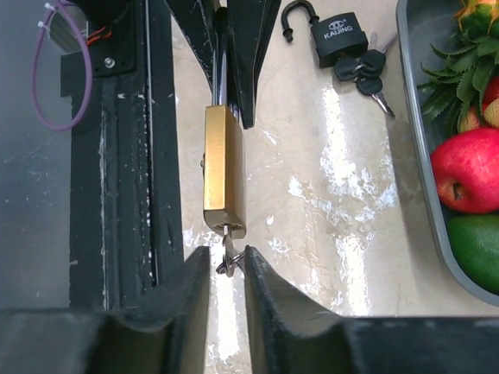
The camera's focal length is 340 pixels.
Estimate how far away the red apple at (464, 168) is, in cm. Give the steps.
Physical size ≈ 7.4 cm
Edges: (464, 132), (464, 212)
Apparent size = 212 - 132 = 80 px
Distance = focal length · physical size / apparent size = 340 · 7.4 / 80 = 31.4 cm
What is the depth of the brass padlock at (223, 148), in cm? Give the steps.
Physical size ≈ 5.0 cm
Edges: (222, 104), (225, 224)
Apparent size = √((225 - 222)² + (224 - 104)²) = 120 px
Distance = focal length · physical size / apparent size = 340 · 5.0 / 120 = 14.2 cm
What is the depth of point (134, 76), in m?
0.461
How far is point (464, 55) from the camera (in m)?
0.321
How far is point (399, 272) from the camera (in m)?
0.356
